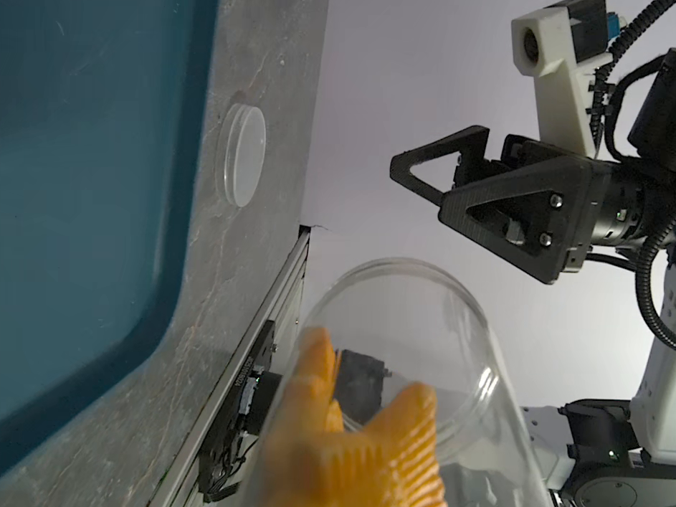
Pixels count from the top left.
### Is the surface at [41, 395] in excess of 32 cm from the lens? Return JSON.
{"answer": false}

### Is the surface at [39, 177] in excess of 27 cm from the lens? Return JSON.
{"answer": false}

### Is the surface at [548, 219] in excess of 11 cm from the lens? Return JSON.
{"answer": true}

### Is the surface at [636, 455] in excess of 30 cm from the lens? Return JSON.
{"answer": true}

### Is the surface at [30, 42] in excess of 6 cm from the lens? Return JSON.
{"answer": true}

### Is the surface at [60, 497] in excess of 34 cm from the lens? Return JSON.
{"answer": false}

